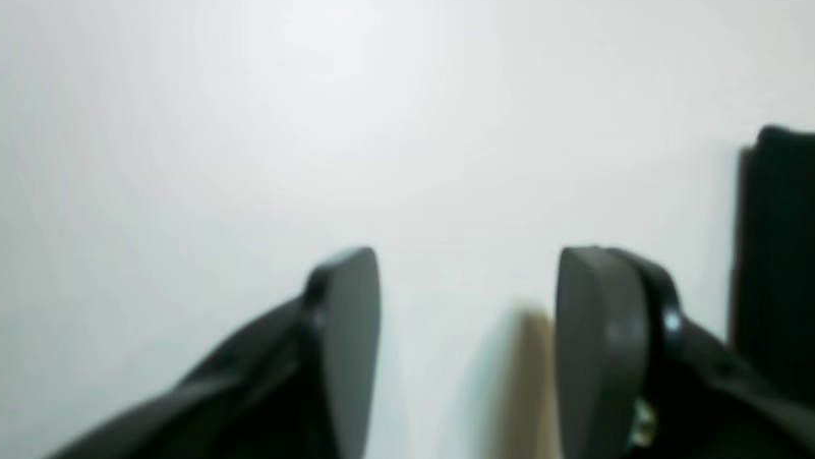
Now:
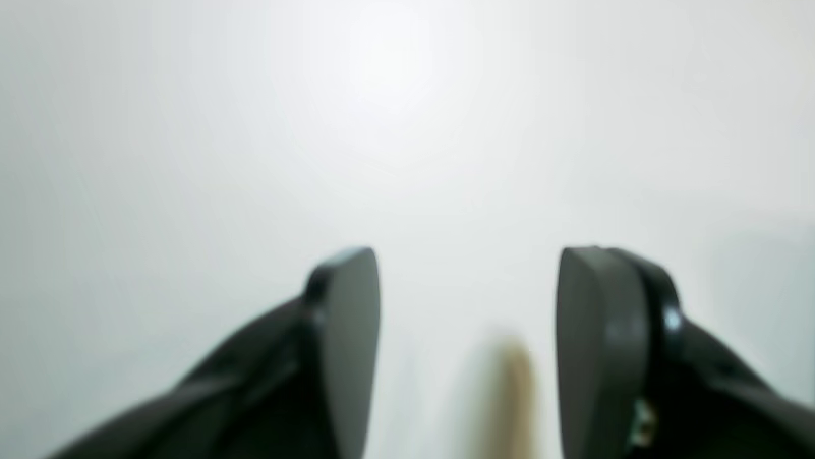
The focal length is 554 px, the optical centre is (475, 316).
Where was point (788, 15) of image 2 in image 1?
out of view
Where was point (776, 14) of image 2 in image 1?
out of view
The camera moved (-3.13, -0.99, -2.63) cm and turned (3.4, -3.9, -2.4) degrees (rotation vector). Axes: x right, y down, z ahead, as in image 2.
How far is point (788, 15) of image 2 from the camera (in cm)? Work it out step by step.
Match in image 1: out of view, so can't triangulate
Estimated depth ≈ 19.1 cm
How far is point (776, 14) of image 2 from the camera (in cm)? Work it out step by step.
Match in image 1: out of view, so can't triangulate
Estimated depth ≈ 19.0 cm
